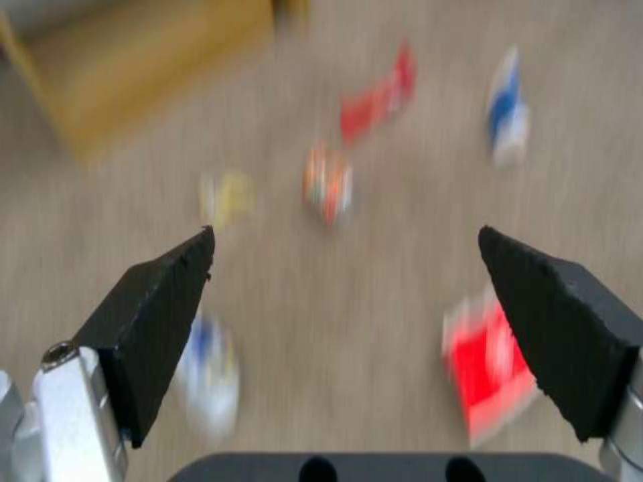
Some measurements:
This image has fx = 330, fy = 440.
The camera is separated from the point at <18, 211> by 0.603 meters.
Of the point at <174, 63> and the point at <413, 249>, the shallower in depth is the point at <413, 249>.
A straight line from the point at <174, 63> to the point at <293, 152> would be 0.376 meters long.
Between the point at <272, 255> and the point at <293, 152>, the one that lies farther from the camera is the point at <293, 152>.
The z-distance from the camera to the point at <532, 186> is 0.487 meters.
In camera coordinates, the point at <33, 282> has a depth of 0.515 meters.
